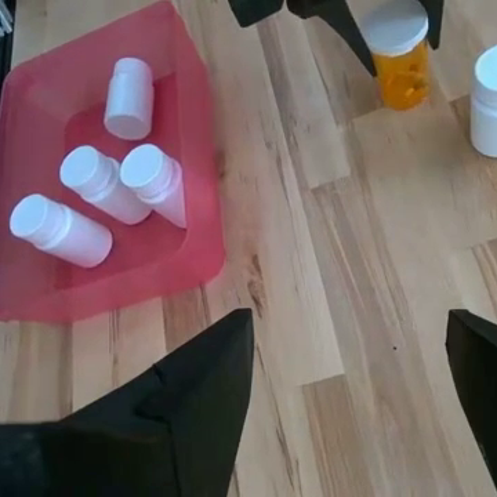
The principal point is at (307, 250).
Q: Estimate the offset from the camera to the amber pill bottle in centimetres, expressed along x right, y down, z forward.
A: 6.2, -12.5, 31.3
